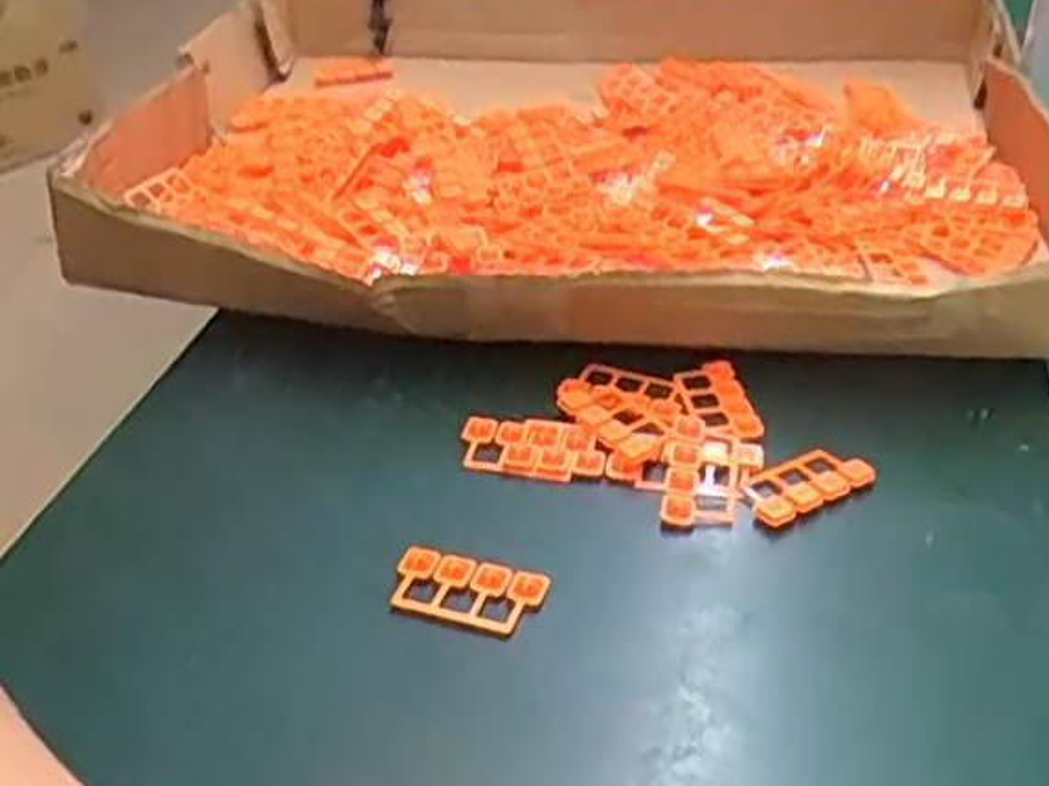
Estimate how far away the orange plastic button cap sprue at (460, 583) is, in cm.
40.7
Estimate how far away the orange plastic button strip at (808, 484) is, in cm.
45.5
